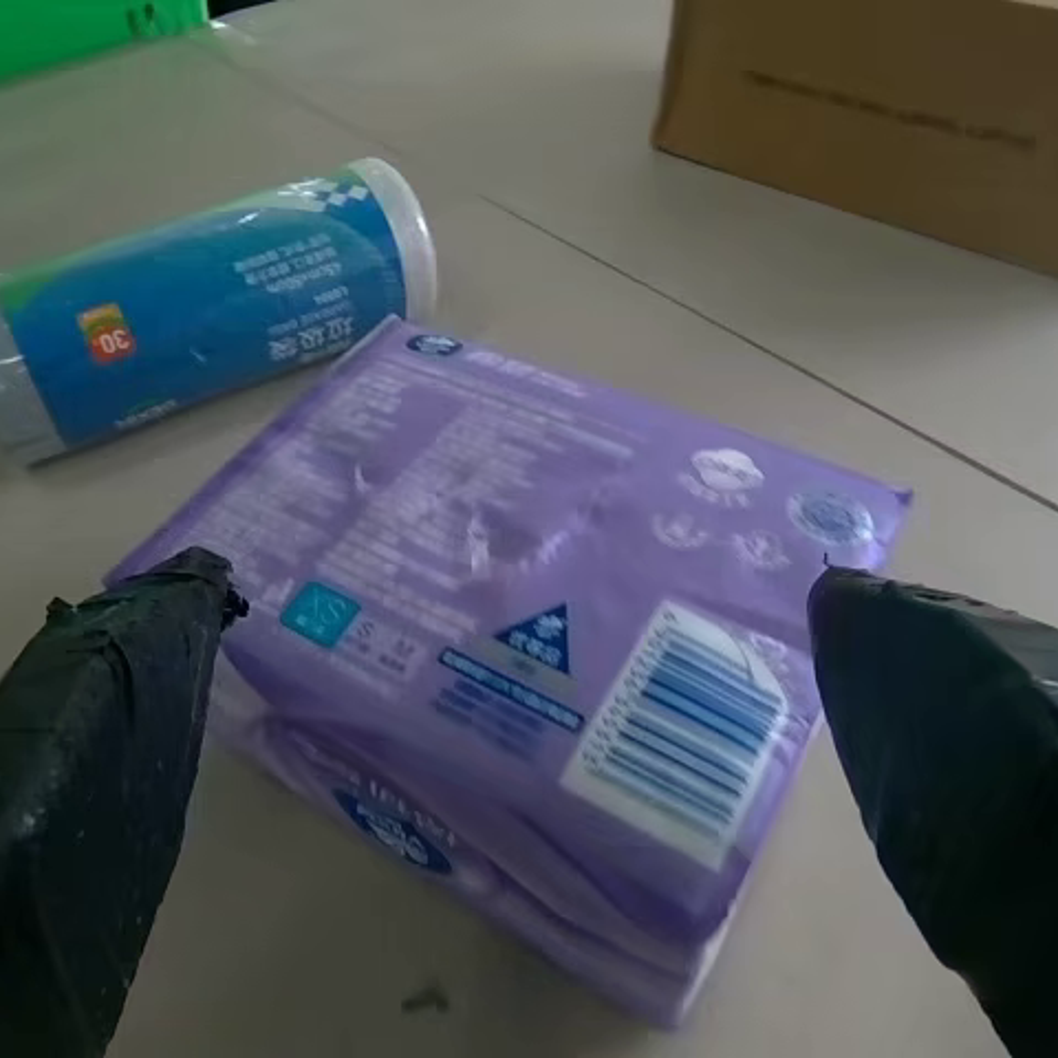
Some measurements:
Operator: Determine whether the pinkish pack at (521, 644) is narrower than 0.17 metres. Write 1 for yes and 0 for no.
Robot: 1
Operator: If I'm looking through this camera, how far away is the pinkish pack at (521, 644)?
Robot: around 12.5 centimetres
